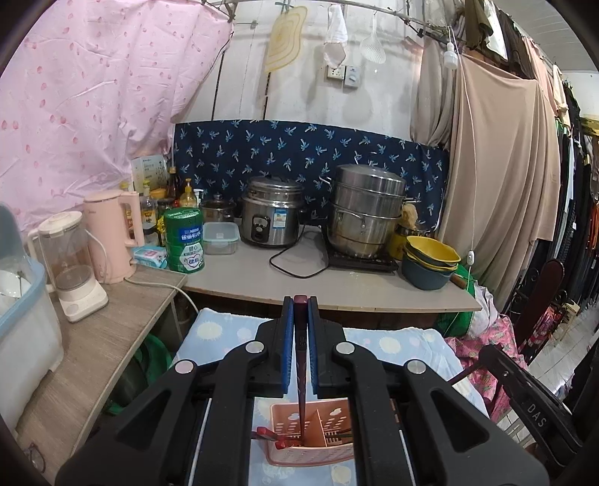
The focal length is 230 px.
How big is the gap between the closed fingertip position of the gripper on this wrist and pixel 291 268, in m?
0.66

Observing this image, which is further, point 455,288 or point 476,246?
point 476,246

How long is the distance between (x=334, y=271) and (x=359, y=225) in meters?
0.19

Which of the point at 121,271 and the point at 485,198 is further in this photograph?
the point at 485,198

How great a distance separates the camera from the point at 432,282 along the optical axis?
0.73m

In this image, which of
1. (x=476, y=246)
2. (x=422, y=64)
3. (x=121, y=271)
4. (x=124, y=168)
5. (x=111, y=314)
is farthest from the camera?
(x=476, y=246)

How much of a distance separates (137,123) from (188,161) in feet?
1.26

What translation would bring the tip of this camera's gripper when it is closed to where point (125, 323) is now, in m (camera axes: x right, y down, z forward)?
(-0.387, 0.146, 0.249)

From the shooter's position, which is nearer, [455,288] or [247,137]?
[455,288]

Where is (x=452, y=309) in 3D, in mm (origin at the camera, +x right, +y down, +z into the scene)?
(534, 235, 658)

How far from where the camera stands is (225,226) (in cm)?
89.2

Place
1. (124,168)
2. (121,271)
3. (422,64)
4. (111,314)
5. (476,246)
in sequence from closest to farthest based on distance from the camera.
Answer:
(111,314) < (121,271) < (124,168) < (422,64) < (476,246)

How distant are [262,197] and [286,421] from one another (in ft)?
2.40

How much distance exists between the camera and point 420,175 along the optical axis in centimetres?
101.4

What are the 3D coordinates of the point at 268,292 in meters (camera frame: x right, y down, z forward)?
(-0.091, 0.143, 0.649)

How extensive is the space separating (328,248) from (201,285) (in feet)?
1.59

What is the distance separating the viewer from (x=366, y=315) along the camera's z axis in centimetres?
74.3

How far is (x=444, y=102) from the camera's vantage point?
2.810 ft

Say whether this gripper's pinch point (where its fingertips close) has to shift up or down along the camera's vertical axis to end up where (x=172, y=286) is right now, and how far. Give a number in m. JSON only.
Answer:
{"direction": "down", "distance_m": 0.081}

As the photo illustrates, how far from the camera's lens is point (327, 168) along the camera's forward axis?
3.456ft

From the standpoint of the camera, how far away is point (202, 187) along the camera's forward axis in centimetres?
112.1

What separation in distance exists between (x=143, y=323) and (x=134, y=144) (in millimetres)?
775

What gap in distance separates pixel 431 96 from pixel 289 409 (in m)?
1.38

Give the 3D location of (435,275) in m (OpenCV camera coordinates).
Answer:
(0.478, 0.116, 0.711)

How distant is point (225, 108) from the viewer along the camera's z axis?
1.03 meters

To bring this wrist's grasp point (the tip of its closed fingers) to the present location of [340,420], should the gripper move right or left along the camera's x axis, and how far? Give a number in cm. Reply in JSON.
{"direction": "right", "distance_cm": 6.2}

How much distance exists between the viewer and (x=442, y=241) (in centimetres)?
105.7
